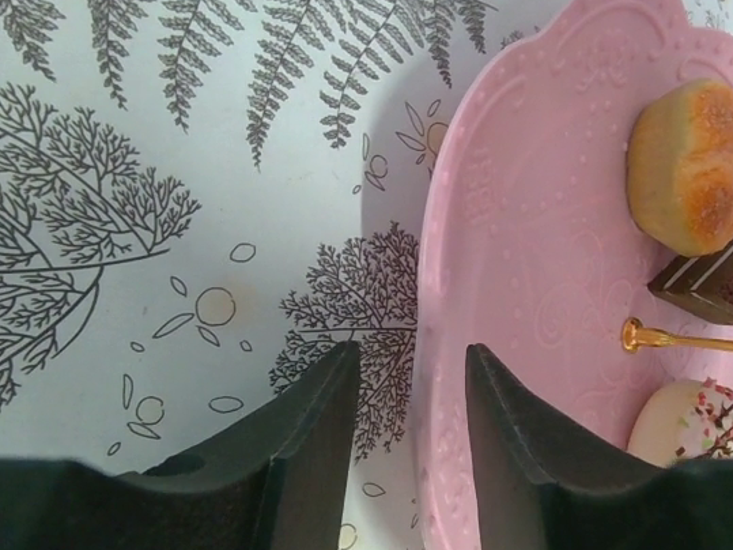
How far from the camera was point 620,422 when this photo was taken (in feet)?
0.73

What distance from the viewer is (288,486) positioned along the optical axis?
76mm

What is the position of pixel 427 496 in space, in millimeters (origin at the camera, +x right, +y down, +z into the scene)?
(17, 60, 157)

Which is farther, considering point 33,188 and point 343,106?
point 343,106

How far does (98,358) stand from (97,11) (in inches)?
2.70

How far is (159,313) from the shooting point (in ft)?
0.42

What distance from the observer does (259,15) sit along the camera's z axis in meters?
0.14

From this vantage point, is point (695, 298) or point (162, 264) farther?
point (695, 298)

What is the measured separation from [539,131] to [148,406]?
136mm

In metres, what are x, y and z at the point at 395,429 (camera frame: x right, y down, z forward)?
(0.008, 0.044, 0.165)

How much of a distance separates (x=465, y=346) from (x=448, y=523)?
0.162 ft

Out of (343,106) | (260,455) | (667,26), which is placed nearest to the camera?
(260,455)

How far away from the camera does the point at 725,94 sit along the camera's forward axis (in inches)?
7.73

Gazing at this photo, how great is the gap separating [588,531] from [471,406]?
0.08 m

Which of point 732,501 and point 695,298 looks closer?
point 732,501

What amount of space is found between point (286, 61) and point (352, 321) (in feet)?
0.22

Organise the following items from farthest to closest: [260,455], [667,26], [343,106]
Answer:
1. [667,26]
2. [343,106]
3. [260,455]

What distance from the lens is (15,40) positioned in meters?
0.11

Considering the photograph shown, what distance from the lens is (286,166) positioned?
14.4 centimetres

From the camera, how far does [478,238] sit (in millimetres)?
170

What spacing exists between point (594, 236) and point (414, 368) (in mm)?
96

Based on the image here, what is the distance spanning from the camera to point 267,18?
14.0 centimetres

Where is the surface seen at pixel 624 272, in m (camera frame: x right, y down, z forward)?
(0.100, -0.001, 0.218)
